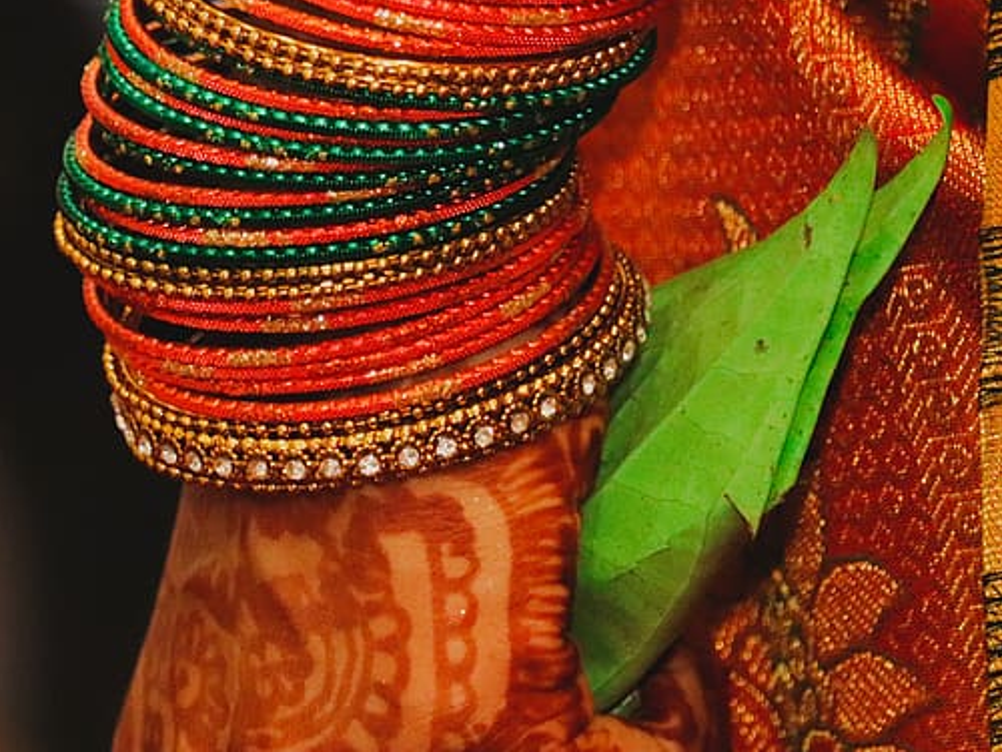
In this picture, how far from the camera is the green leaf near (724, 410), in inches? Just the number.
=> 15.1
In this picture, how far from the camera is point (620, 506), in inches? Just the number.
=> 15.1
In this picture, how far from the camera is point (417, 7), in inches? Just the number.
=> 13.8
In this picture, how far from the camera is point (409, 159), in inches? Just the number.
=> 14.1
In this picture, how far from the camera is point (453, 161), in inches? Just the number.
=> 14.1
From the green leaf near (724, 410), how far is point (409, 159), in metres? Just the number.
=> 0.060
